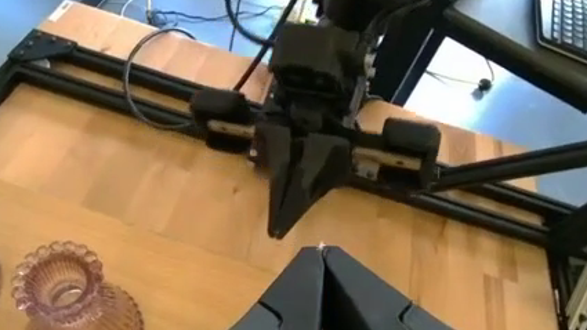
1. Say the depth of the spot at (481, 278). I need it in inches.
Approx. 21.3 inches
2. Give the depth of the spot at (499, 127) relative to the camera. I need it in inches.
Approx. 81.0 inches
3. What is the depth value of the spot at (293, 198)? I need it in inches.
Approx. 12.2 inches
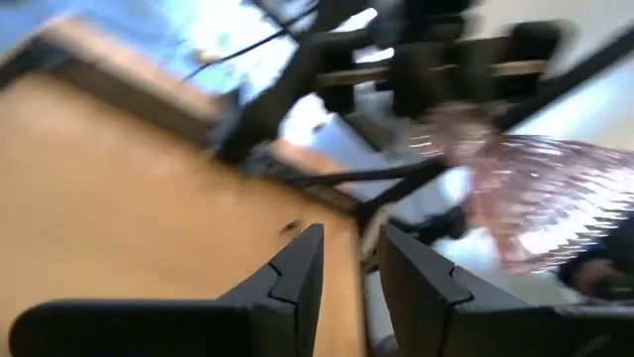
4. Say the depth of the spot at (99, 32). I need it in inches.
Approx. 25.1 inches
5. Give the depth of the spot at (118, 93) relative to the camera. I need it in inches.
Approx. 23.4 inches
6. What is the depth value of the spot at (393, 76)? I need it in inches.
Approx. 9.2 inches
